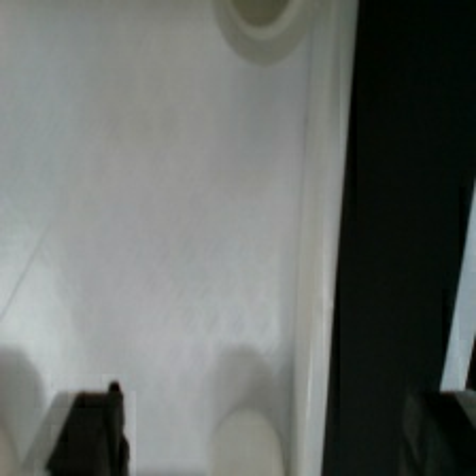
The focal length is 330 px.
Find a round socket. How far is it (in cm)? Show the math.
Position in the image: (251, 415)
Opposite edges: (213, 442), (279, 442)
Size in pixels = 279 - 213 = 66 px
Physical size ≈ 2.8 cm
Distance from the camera = focal length * physical size / size in pixels = 330 * 2.8 / 66 = 14.0 cm
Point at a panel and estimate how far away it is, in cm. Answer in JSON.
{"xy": [149, 213], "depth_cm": 12.7}
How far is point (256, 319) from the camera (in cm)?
13.7
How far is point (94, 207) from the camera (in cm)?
12.6
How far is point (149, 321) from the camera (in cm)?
13.6
